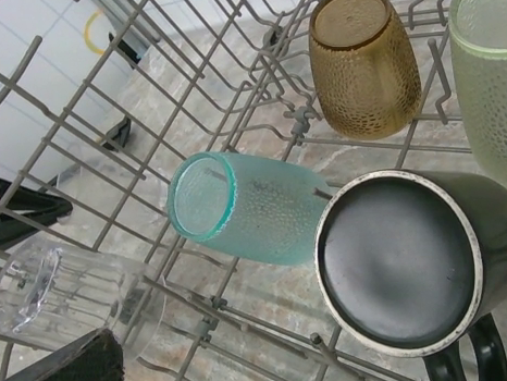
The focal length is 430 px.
Input: Keeping the light blue cup at x=249, y=206 where it is, which way must the amber cup at x=363, y=62 be moved to reach it, right or left?
Output: Left
Input: The light blue cup at x=249, y=206 is fixed in place; which horizontal direction should the dark mug be shifted to reach it?
Output: Left
Input: is the light blue cup at x=249, y=206 down or up from the amber cup at x=363, y=62 in the photo? one word answer
Output: Down
Input: relative to the amber cup at x=363, y=62, is the dark mug down or up in the photo
Output: Down
